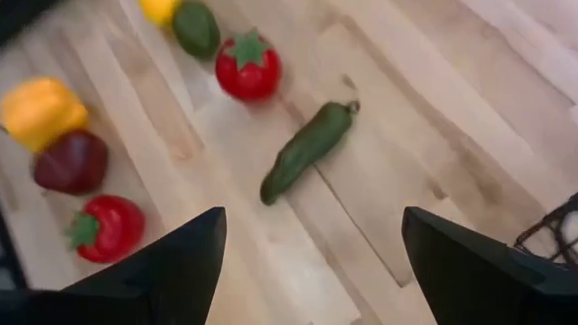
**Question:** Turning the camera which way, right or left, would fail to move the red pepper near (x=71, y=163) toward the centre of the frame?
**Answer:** Right.

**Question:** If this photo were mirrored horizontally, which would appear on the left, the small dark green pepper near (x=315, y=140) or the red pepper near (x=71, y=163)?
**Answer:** The small dark green pepper.

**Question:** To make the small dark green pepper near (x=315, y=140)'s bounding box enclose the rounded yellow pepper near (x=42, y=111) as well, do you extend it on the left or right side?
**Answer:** Left.

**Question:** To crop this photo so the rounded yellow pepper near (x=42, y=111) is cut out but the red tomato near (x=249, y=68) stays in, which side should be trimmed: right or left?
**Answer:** Left.

